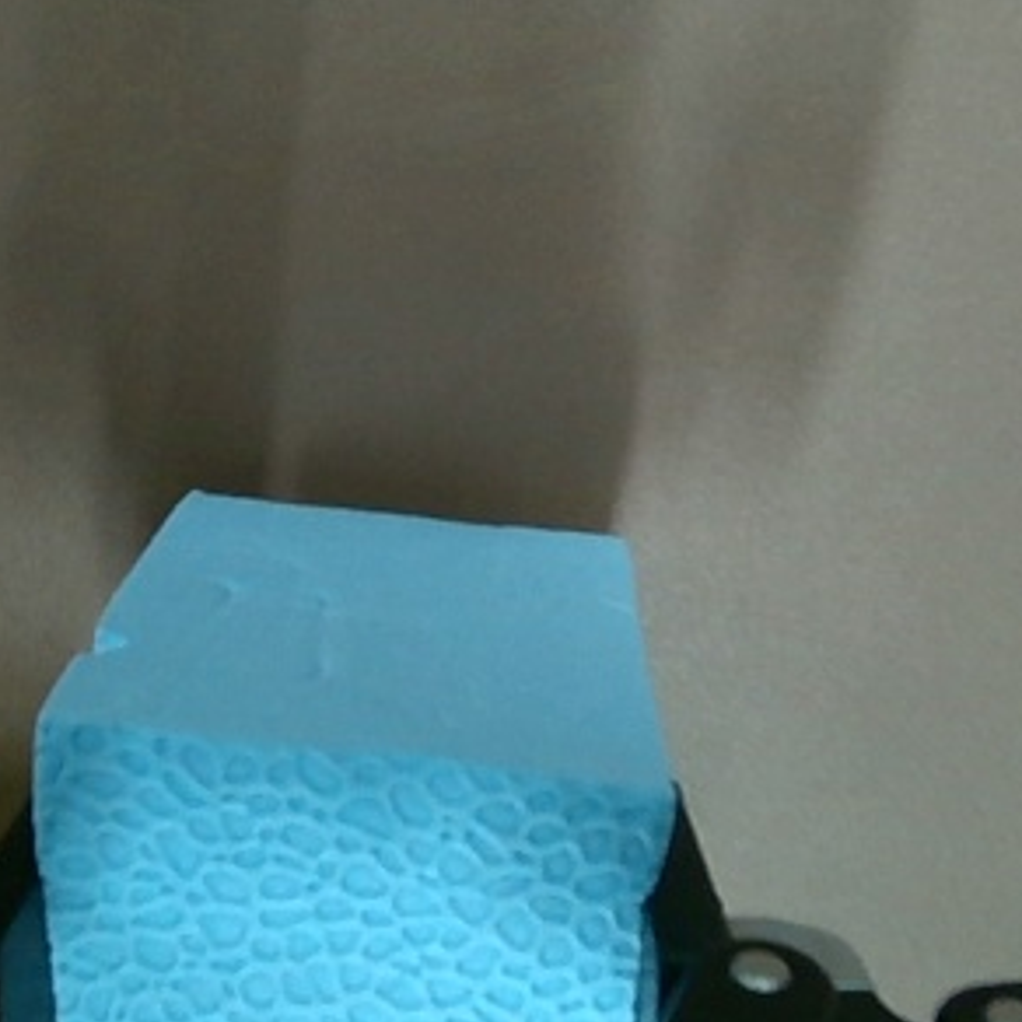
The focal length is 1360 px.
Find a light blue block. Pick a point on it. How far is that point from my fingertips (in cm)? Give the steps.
Where the fingertips would meet: pixel (356, 891), depth ≈ 16.4 cm
Light blue block: pixel (348, 873), depth ≈ 12.3 cm
Forward = object depth − fingertip depth = 12.3 − 16.4 = -4.1 cm
Right of the fingertips ≈ 0.2 cm
Down from the fingertips ≈ -1.7 cm
Straight-line distance = √(forward² + right² + down²) = √((-4.1)² + 0.2² + (-1.7)²) = 4.4 cm
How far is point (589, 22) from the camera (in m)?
0.169
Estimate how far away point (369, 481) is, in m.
0.190
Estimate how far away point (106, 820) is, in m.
0.122
